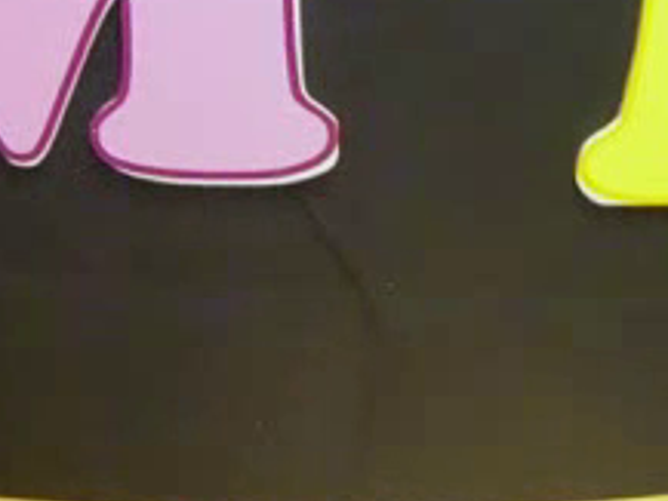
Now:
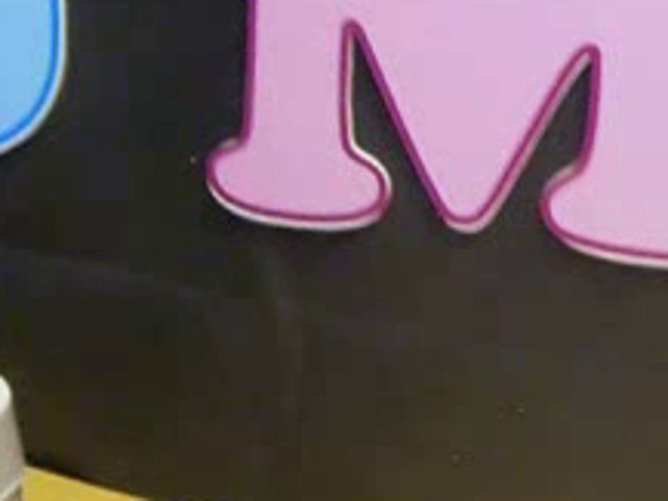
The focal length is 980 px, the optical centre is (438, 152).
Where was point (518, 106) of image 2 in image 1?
[59, 44]
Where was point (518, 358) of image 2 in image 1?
[92, 288]
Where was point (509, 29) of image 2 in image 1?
out of view
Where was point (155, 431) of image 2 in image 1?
out of view
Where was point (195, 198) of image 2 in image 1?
out of view
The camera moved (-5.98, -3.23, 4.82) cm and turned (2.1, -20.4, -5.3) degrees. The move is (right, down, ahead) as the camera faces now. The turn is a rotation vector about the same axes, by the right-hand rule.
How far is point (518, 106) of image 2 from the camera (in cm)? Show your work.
Match in image 1: (59, 44)
Lens distortion: too large to triangulate
Depth by eye ≈ 54.1 cm
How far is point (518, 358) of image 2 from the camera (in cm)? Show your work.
Match in image 1: (92, 288)
Lens distortion: too large to triangulate
Depth by eye ≈ 59.5 cm
